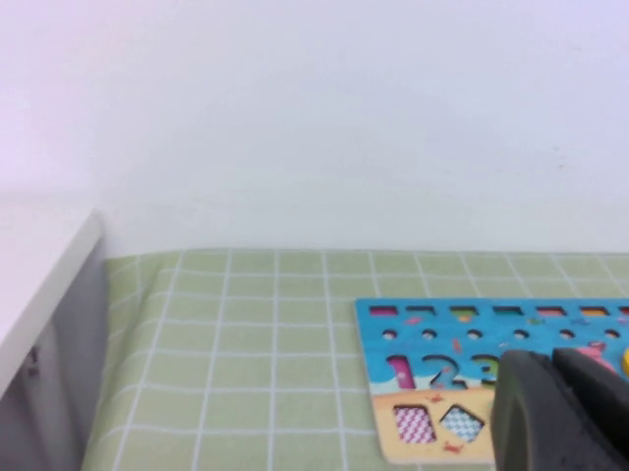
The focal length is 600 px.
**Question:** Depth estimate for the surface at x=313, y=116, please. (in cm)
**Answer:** About 58.3cm.

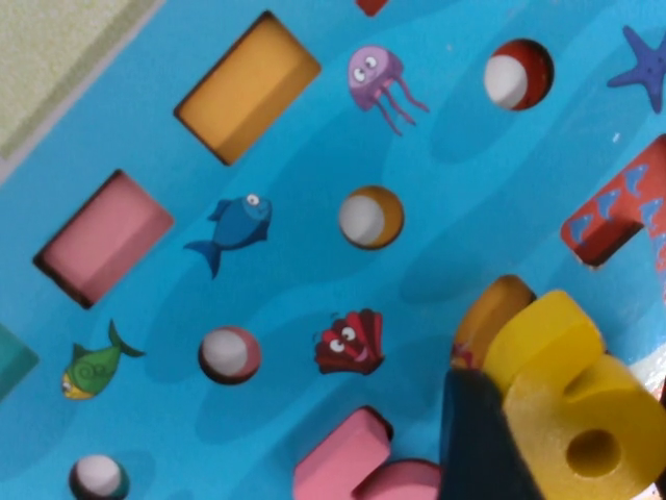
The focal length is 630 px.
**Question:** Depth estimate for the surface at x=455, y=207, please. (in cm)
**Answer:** About 12.9cm.

